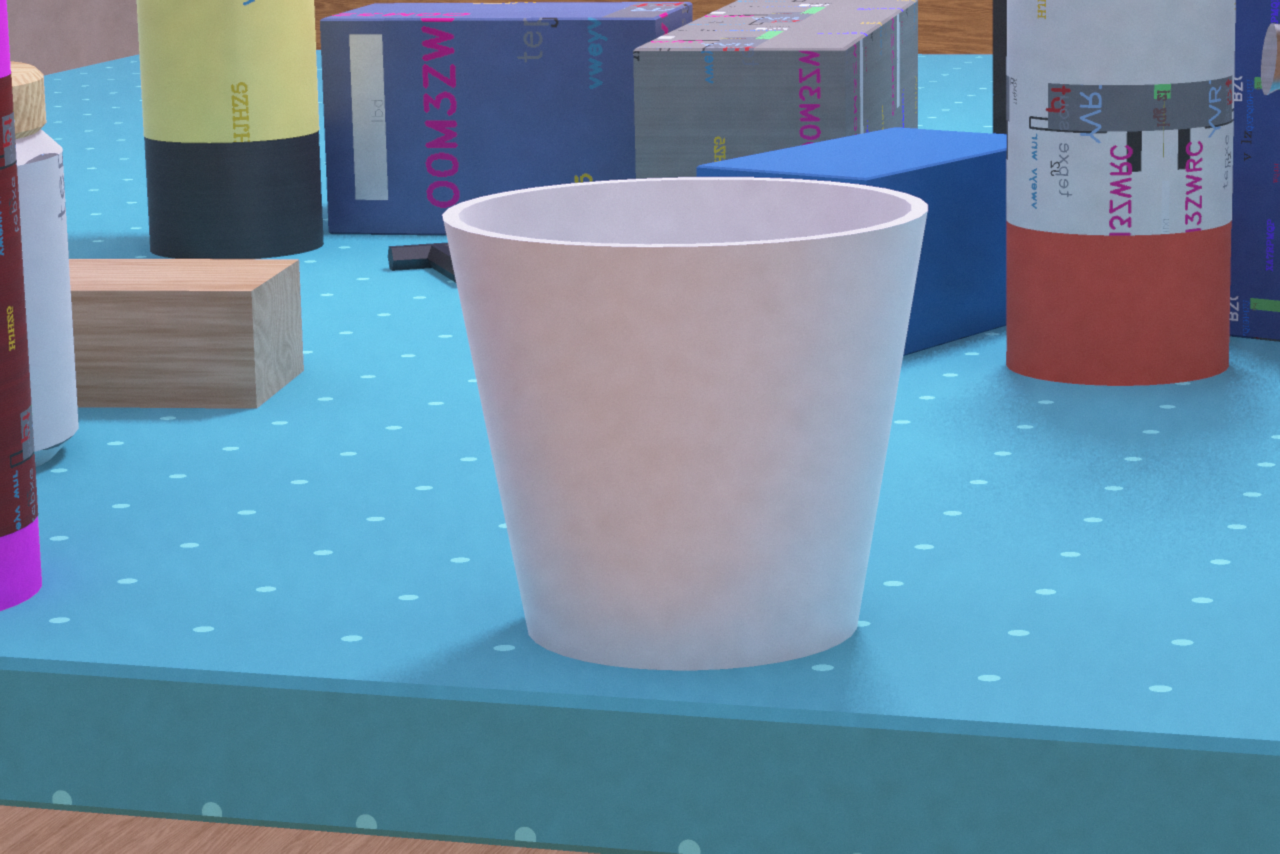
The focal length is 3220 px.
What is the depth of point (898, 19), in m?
1.17
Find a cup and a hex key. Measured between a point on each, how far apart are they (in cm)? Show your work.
Cup: pixel (688, 405), depth ≈ 57.6 cm
Hex key: pixel (422, 258), depth ≈ 105.9 cm
Difference in the image plane ≈ 9.5 cm
Depth difference = 105.9 - 57.6 = 48.3 cm
Straight-line distance = √(difference in the image plane² + depth difference²) = √(9.5² + 48.3²) = 49.2 cm
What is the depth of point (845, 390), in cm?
58.8
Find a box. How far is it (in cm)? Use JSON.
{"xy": [476, 103], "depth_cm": 112.1}
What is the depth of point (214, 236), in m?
1.09
